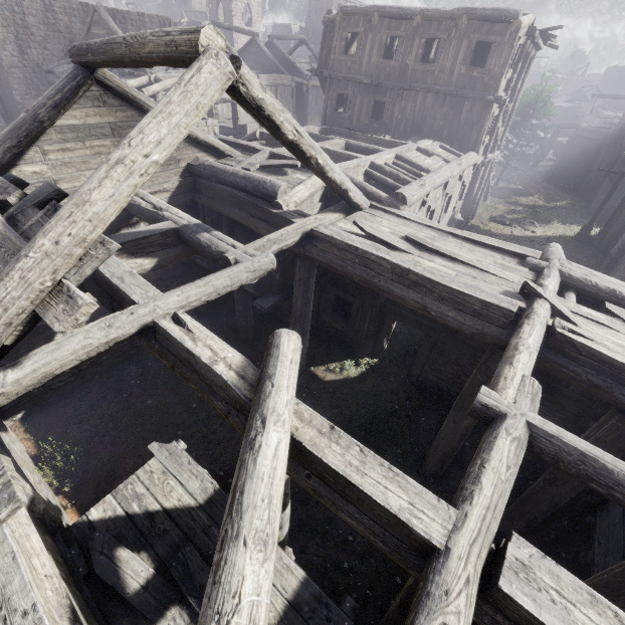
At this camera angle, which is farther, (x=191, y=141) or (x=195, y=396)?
(x=195, y=396)

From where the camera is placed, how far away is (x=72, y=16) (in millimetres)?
27152

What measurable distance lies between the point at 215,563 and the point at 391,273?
538cm

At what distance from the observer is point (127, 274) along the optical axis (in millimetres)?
5191

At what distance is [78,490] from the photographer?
305 inches

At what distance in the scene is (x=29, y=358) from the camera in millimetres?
3720

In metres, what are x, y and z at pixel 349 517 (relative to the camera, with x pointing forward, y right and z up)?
(3.33, 0.38, -2.11)

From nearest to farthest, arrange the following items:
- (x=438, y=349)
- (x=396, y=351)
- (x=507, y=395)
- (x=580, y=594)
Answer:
(x=580, y=594) → (x=507, y=395) → (x=438, y=349) → (x=396, y=351)

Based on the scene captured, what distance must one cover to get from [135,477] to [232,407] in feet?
10.7

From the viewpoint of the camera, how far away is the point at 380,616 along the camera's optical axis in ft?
21.6

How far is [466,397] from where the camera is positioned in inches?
266

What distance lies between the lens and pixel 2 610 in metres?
2.22

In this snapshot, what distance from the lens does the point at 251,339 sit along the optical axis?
12.0 meters

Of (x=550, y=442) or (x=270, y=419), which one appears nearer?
(x=270, y=419)

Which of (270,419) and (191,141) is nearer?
(270,419)

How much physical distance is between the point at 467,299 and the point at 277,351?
3.76 metres

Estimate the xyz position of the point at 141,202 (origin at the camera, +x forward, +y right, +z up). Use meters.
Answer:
(7.56, -4.04, 2.59)

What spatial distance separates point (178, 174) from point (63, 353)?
6797 mm

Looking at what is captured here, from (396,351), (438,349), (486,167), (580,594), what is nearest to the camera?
(580,594)

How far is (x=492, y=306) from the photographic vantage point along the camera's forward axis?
18.1 feet

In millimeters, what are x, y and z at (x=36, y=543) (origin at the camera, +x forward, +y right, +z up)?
(2910, -2473, -2067)

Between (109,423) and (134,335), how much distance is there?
6.16 metres

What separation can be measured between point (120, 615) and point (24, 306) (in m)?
4.28
